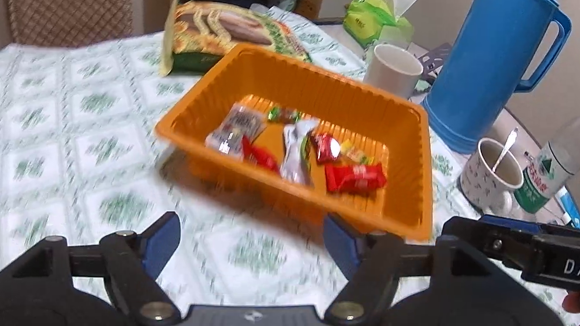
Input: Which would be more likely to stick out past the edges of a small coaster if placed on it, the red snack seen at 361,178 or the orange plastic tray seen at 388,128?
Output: The orange plastic tray.
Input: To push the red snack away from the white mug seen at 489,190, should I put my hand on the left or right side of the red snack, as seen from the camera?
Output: Right.
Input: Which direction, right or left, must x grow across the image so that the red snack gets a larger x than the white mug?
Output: Left.
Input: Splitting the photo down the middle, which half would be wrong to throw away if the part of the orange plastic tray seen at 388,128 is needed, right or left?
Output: Right.
